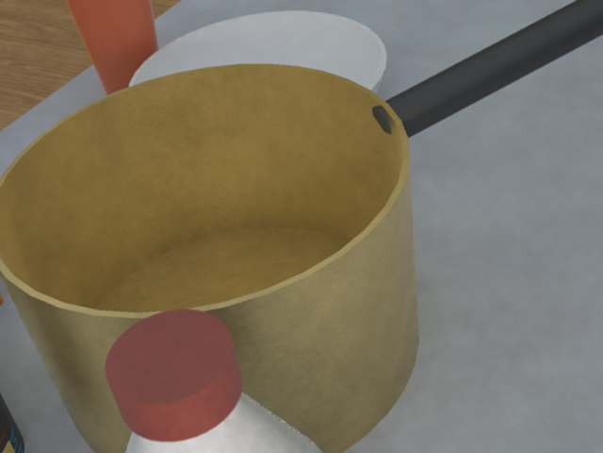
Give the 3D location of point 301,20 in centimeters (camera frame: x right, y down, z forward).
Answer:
(0.0, -15.9, 70.8)

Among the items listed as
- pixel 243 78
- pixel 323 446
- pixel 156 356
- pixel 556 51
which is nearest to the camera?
pixel 156 356

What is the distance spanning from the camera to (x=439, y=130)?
634mm

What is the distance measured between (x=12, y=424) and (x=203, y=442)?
0.861 ft

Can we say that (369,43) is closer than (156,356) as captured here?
No

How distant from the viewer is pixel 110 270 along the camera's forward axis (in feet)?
1.76

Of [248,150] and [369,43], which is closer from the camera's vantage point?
[248,150]

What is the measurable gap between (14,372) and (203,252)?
0.13 meters

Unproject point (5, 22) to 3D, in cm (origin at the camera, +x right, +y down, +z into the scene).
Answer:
(-86.9, -59.8, 268.1)

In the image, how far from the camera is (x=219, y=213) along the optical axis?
0.56 m

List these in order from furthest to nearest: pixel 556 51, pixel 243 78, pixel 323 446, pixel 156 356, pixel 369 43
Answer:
pixel 369 43
pixel 243 78
pixel 556 51
pixel 323 446
pixel 156 356

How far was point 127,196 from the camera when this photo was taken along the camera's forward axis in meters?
0.53

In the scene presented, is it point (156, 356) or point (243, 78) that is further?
point (243, 78)

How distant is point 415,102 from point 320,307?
130mm

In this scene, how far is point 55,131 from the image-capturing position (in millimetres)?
479

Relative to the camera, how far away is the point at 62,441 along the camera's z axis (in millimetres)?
461

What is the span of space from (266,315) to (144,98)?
196 millimetres

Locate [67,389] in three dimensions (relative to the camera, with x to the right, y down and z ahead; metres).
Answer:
(-0.107, 0.074, 0.419)

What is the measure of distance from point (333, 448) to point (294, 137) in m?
0.18

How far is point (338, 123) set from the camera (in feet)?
1.62

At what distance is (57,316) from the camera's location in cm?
37.1

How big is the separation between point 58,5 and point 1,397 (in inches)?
97.35

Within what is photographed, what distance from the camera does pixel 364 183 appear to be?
50.4 centimetres
